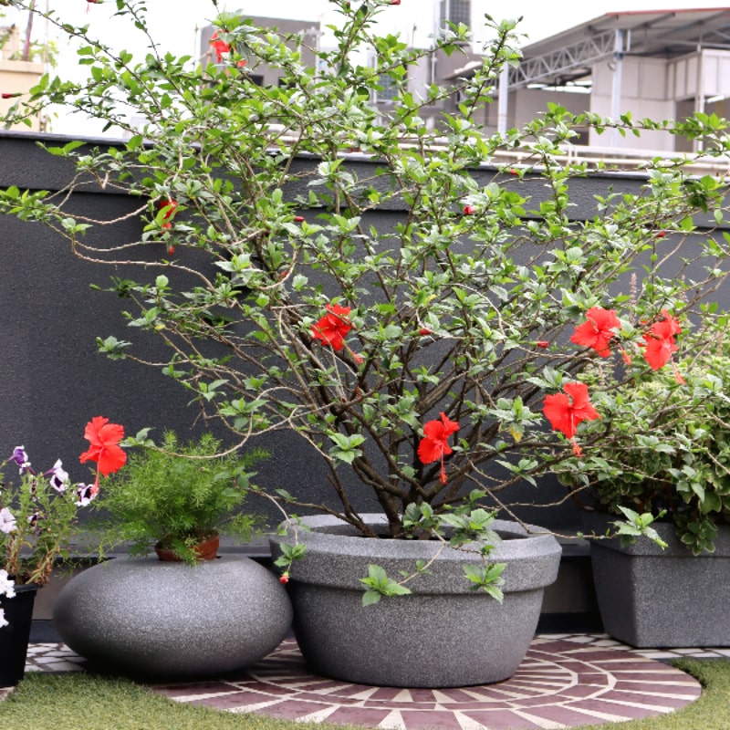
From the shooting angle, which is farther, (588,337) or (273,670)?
(273,670)

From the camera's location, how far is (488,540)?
3703 mm

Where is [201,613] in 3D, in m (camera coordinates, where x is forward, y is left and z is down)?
(3.73, 0.54, 0.82)

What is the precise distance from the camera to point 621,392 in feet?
16.0

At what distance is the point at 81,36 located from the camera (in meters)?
4.14

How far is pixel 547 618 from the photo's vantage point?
492 cm

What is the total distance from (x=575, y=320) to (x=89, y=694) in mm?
1952

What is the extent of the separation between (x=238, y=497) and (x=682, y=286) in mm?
1911

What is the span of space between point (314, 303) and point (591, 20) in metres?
12.6

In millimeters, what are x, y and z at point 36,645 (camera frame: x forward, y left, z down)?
(4379, 1279, 1091)

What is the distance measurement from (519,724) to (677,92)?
14675 millimetres

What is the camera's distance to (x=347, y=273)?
3688 mm

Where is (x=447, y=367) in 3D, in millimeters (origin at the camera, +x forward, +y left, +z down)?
(5336, -391, 11)

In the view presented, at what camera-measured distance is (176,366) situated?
4883mm

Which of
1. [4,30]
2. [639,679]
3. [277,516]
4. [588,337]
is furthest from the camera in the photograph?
[4,30]

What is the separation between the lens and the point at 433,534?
406 cm

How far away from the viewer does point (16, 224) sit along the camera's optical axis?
4.77 m

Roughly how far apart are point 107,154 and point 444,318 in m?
1.67

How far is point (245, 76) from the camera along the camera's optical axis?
438 cm

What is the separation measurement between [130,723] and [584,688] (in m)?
1.59

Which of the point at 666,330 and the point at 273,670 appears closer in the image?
the point at 666,330

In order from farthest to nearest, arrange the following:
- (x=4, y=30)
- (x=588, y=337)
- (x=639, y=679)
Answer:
1. (x=4, y=30)
2. (x=639, y=679)
3. (x=588, y=337)
